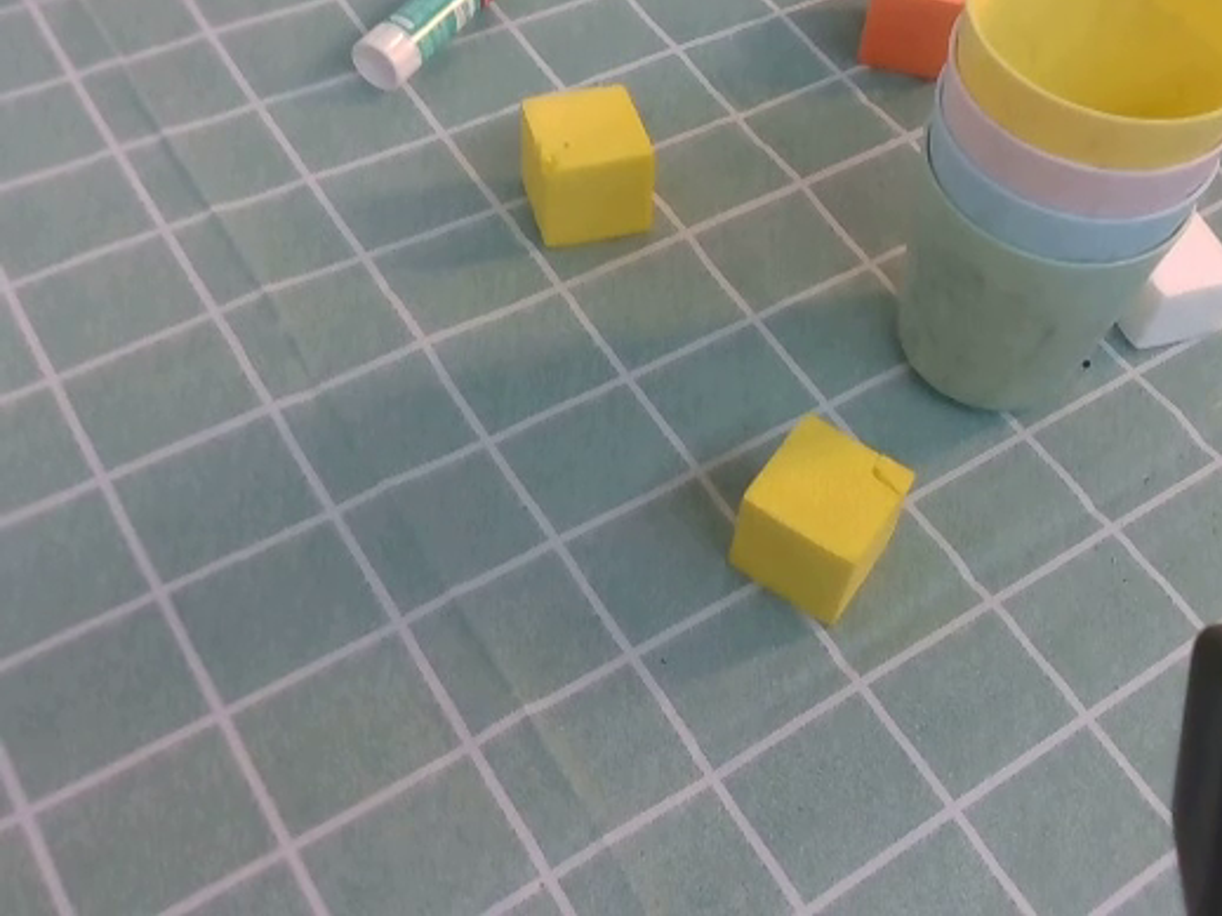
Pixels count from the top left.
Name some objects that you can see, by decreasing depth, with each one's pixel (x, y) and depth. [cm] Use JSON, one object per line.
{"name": "yellow cube", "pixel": [587, 154], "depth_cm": 44.1}
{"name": "yellow cube", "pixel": [811, 528], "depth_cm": 37.1}
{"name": "blue plastic object", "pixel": [1023, 224], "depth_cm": 36.5}

